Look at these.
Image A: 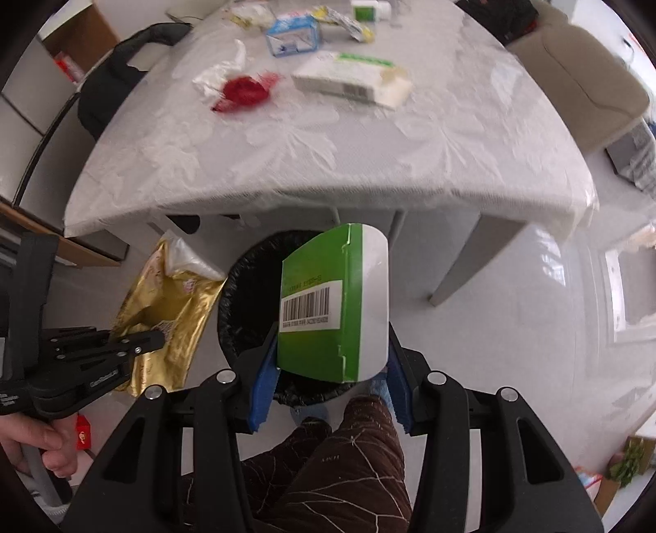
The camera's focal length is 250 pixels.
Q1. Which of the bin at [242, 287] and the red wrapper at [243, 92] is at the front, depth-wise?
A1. red wrapper

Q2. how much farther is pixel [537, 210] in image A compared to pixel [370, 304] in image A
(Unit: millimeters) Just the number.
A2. 88

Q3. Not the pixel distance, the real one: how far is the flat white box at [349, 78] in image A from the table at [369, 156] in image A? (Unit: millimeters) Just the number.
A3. 90

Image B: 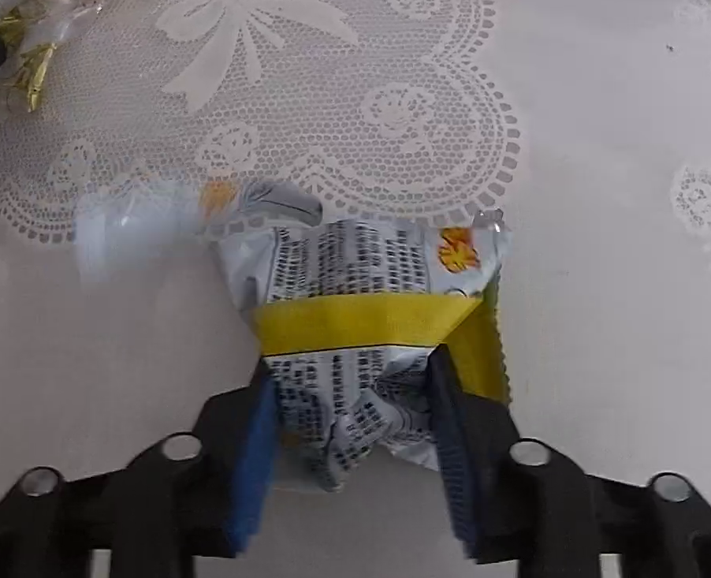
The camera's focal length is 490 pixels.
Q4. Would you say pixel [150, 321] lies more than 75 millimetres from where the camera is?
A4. Yes.

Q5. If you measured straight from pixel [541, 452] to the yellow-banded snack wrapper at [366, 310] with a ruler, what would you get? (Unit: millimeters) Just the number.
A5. 47

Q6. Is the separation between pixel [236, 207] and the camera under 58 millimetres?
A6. No.

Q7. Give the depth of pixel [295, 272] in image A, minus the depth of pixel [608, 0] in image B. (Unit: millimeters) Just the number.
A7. -51

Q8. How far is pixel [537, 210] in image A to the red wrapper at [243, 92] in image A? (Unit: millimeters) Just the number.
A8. 308

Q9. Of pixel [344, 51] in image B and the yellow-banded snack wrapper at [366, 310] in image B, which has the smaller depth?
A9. yellow-banded snack wrapper at [366, 310] in image B

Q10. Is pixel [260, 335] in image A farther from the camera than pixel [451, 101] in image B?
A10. Yes.

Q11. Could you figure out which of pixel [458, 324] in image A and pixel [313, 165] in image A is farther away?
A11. pixel [458, 324] in image A

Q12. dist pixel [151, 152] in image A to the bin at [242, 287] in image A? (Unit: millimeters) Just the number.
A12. 279

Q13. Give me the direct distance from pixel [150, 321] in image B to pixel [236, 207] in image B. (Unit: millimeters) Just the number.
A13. 43

